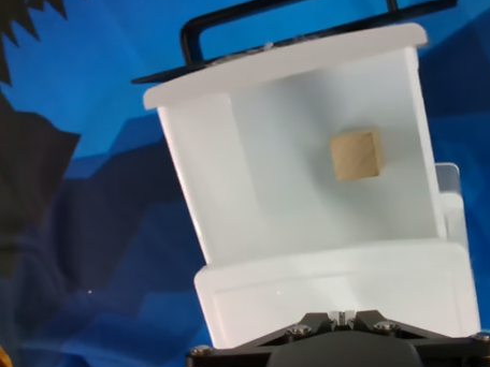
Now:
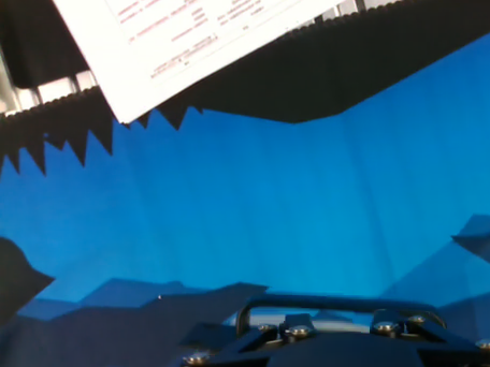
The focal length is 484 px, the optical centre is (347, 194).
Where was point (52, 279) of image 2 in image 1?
[78, 136]
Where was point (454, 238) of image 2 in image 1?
out of view
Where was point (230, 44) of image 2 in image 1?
out of view
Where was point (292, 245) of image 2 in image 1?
[273, 30]
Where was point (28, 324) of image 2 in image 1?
[75, 185]
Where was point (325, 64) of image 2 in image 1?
out of view
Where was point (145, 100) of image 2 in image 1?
out of view
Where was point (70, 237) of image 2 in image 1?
[78, 92]
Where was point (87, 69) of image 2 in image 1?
out of view
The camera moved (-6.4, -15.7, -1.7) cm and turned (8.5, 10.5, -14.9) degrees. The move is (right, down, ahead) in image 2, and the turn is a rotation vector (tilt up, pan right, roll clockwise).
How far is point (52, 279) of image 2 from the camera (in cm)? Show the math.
Same point in image 1: (78, 136)
Lens distortion: small
Corrected for the turn = (78, 136) rotated by (-8.5, -10.5, 14.9) degrees = (-27, 118)
Parallax in y = 118 - 279 = -161 px
Pixels from centre = 118 - 194 = -76 px
Depth = (focal length * move down - pixels from centre * move ahead) / parallax = (484 * (-15.7) - (-76) * (-1.7)) / (-161) = (-7598.8 - 129.2) / (-161) = -7728 / (-161) = 48.0 cm
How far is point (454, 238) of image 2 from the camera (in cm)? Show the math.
Same point in image 1: out of view, so can't triangulate
Depth by eye ~ 45.7 cm
